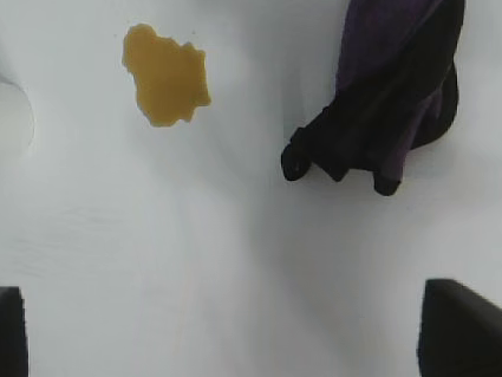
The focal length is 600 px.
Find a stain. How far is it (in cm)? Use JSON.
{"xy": [167, 70], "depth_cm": 36.3}
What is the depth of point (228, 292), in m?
0.347
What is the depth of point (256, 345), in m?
0.338
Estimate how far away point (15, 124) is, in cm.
42.7
